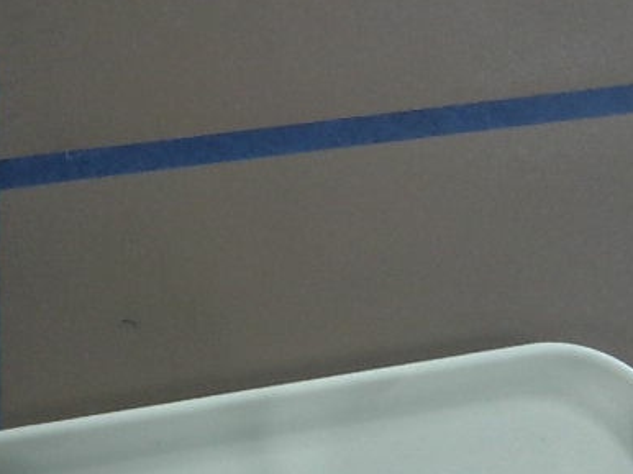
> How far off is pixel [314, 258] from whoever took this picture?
220 mm
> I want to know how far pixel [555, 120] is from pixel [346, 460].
122 mm
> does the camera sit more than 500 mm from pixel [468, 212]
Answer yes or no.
No
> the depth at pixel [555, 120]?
239 mm
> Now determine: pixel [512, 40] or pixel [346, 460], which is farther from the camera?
Pixel [512, 40]
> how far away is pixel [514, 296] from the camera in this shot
218 mm
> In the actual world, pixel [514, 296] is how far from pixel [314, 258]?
58 mm
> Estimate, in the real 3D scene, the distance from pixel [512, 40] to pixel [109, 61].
129 mm
